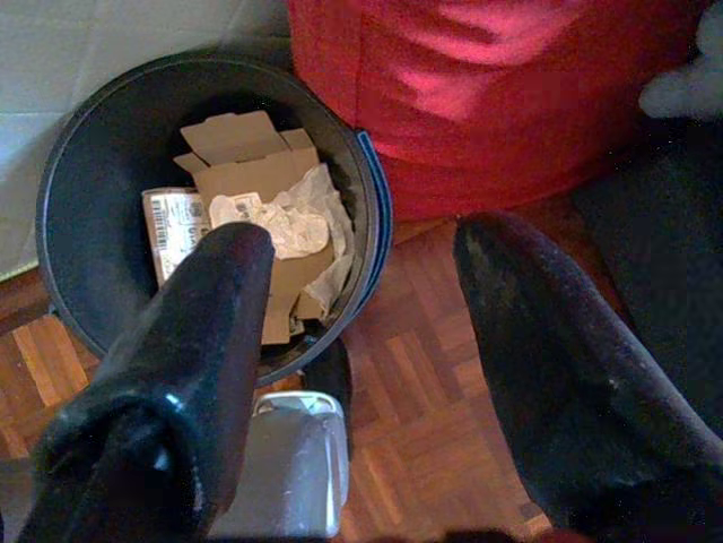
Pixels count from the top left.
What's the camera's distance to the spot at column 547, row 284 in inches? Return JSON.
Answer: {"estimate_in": 2.6}
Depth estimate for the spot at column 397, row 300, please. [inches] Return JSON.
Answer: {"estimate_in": 25.8}
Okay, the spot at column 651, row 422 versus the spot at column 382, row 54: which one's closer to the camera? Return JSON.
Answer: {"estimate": "spot at column 651, row 422"}
